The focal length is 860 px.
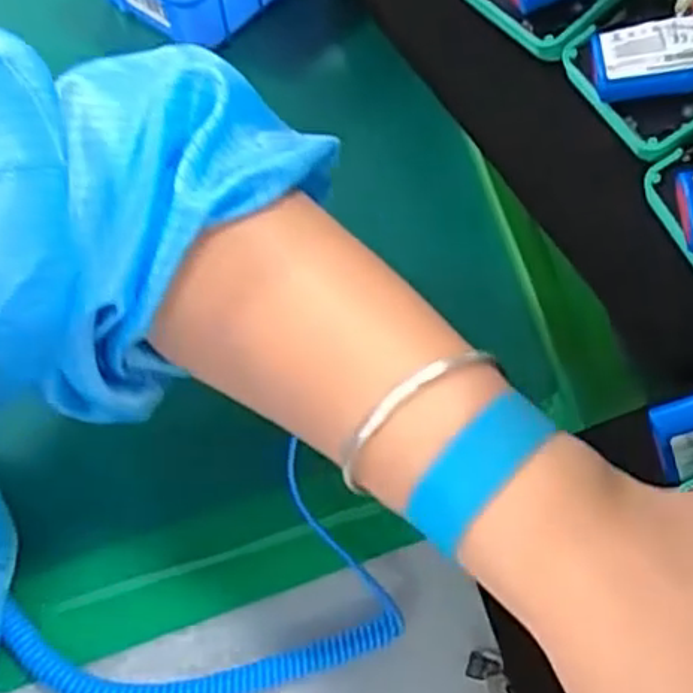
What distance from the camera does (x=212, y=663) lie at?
373 mm

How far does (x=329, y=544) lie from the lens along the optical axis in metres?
0.391

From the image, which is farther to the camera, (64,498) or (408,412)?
(64,498)

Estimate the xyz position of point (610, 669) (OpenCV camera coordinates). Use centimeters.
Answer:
(7.6, 9.2, 24.4)

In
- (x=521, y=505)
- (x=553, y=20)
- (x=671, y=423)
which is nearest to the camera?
(x=521, y=505)

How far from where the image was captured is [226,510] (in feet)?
1.351

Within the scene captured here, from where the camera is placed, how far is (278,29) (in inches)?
20.73

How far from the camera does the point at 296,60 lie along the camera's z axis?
1.724 ft

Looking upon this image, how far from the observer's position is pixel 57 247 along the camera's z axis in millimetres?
262

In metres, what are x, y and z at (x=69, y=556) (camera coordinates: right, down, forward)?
(-0.122, 0.093, 0.410)

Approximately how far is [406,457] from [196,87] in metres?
0.138

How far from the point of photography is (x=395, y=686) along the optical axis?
36.4cm

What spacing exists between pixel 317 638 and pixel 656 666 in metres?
0.171

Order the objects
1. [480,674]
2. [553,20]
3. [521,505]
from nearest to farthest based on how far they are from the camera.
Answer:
[521,505], [480,674], [553,20]

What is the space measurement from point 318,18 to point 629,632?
1.374ft

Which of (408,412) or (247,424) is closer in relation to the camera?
(408,412)

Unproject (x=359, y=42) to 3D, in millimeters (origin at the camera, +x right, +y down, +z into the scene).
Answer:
(8, -184, 513)

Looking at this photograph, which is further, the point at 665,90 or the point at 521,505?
the point at 665,90

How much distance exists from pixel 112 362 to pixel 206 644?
13.3 cm

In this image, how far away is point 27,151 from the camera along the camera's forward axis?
0.869 ft

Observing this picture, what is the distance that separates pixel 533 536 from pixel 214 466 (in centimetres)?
20.5

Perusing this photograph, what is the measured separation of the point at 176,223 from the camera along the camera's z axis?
0.268m
